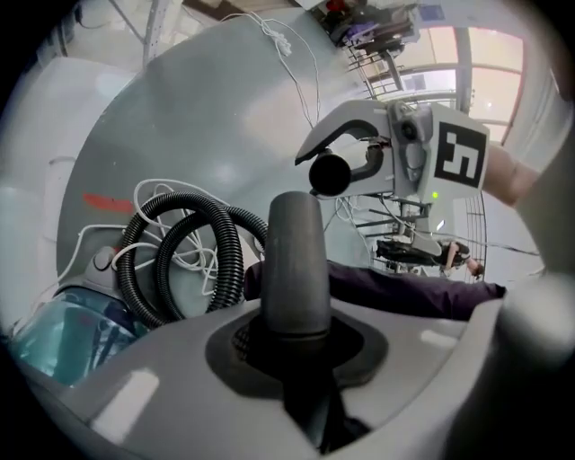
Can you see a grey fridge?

No

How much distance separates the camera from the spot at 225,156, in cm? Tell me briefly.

From the viewpoint of this photo, the spot at 225,156 is 37.6 cm away.

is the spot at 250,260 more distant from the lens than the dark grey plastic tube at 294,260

Yes

